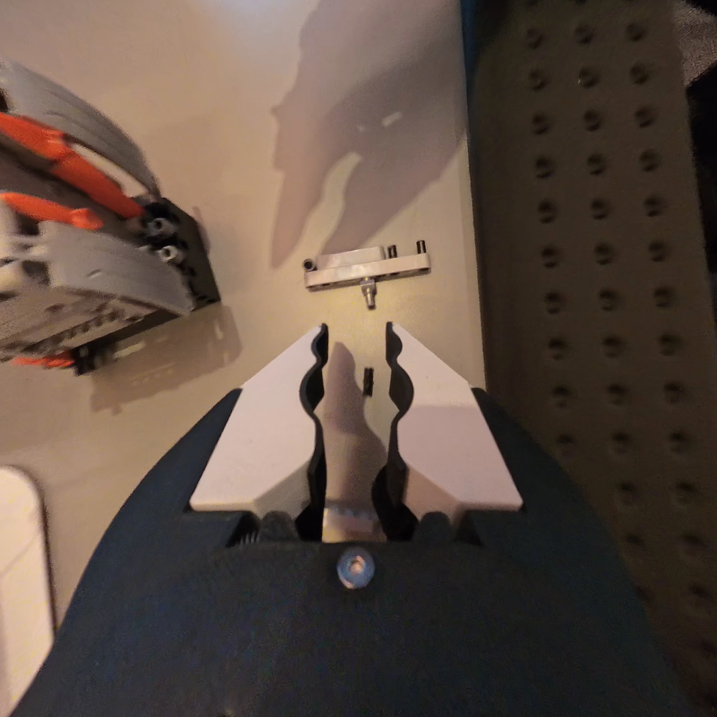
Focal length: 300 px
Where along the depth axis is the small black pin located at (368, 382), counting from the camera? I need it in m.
0.168 meters

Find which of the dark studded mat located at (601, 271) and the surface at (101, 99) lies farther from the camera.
the surface at (101, 99)

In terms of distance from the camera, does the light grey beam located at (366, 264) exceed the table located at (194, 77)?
no

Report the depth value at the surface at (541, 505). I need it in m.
0.062 meters

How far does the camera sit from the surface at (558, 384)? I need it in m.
0.140 meters

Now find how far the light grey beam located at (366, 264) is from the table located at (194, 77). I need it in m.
0.173 meters

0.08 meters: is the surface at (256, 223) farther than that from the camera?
yes

